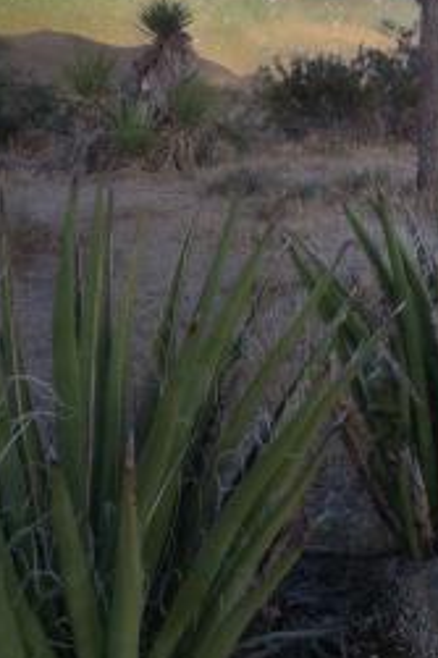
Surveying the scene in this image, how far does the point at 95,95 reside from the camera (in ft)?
45.1

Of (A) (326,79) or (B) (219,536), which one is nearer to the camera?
(B) (219,536)

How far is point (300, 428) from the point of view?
1.09 meters

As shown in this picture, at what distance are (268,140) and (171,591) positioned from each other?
17957 millimetres

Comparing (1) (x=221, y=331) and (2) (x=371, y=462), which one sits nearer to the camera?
(1) (x=221, y=331)

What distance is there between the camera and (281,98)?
60.7 ft

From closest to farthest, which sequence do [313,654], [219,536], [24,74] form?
[219,536] < [313,654] < [24,74]

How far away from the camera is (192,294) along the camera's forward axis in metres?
5.82

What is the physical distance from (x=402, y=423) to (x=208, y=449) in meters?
0.45

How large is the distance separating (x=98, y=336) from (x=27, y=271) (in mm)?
5731

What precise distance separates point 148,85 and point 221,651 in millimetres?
15603

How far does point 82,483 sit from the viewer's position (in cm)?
127

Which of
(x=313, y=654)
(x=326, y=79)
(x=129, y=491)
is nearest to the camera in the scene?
(x=129, y=491)

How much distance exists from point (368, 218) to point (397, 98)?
12.2 meters

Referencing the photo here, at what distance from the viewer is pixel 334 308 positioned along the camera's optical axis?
6.22ft

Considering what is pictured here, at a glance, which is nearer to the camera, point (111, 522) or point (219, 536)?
point (219, 536)

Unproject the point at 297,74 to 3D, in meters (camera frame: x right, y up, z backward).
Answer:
(2.09, 6.93, -18.36)

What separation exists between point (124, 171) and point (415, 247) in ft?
40.6

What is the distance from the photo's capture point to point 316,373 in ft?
4.20

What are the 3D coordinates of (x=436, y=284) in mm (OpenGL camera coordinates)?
(588, 122, -1883)

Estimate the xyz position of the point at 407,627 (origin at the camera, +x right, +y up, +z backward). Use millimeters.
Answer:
(329, -488, -1322)

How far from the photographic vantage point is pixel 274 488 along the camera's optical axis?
4.04 ft

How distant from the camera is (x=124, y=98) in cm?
1375
